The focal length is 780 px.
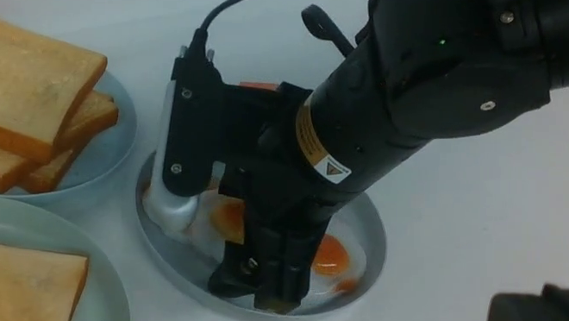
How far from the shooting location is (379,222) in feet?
1.98

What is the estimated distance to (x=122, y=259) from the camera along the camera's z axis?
52.7 cm

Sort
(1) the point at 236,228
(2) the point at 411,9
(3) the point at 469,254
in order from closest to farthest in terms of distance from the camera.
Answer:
(2) the point at 411,9 < (1) the point at 236,228 < (3) the point at 469,254

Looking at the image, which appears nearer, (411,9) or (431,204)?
(411,9)

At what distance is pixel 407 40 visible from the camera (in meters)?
0.33

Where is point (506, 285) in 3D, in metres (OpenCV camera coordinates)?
(0.178, 0.100, 0.642)

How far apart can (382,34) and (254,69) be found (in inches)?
17.85

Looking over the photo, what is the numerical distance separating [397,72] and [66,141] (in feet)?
0.95

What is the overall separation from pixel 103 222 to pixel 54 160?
5.6 cm

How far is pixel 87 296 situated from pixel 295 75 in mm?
394

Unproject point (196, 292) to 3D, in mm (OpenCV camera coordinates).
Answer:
(-58, 87, 510)

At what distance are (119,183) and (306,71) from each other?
301 millimetres

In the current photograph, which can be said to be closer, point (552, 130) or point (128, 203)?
point (128, 203)

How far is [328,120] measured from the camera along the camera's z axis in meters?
0.39

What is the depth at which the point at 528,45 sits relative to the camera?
317 millimetres

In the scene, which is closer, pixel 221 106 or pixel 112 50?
pixel 221 106

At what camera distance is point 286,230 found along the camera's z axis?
1.470 feet

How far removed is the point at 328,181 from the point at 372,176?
0.073 ft

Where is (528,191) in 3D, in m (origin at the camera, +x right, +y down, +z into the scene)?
(0.232, 0.030, 0.763)

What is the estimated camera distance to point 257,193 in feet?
1.43

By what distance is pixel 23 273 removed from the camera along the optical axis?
1.433 ft

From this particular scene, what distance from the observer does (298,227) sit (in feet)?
1.47

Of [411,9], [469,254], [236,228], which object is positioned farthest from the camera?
[469,254]
